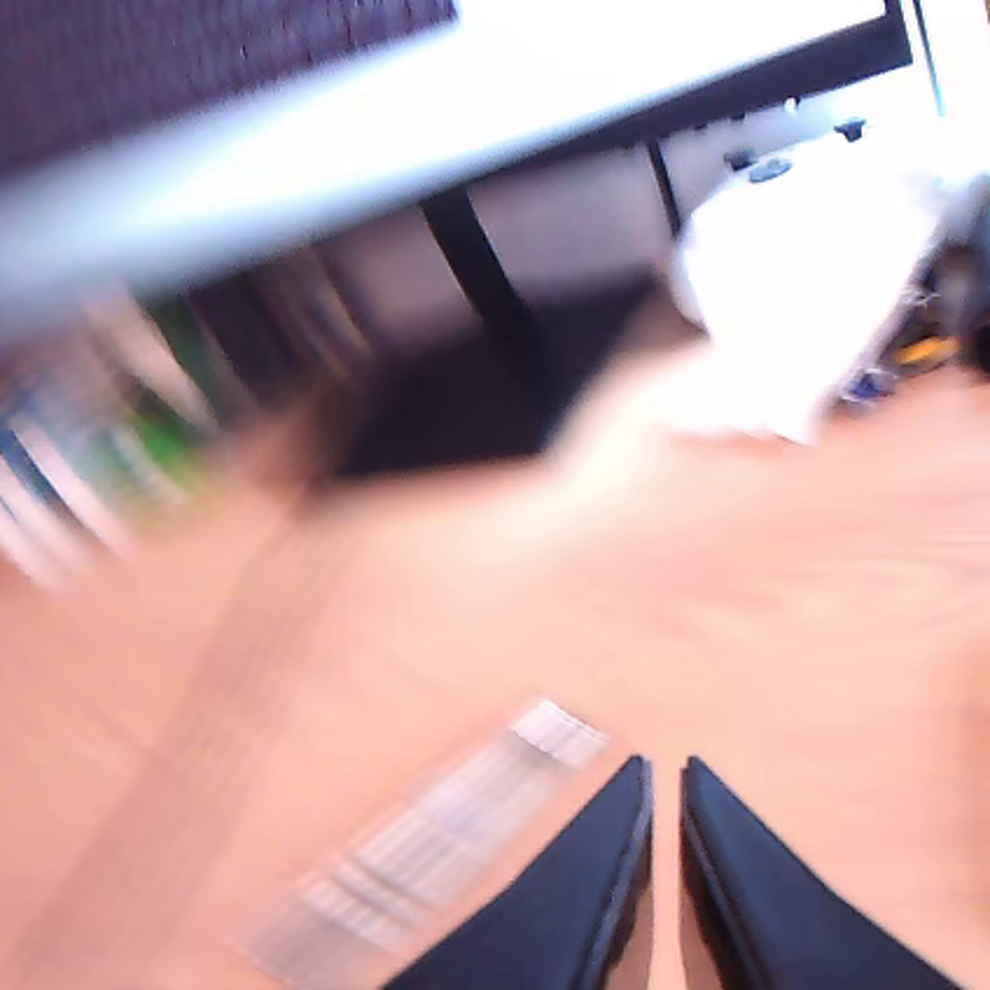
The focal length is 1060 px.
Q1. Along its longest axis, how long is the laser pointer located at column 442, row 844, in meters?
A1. 0.117 meters, roughly.

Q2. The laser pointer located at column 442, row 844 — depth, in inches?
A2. Somewhere near 12.8 inches.

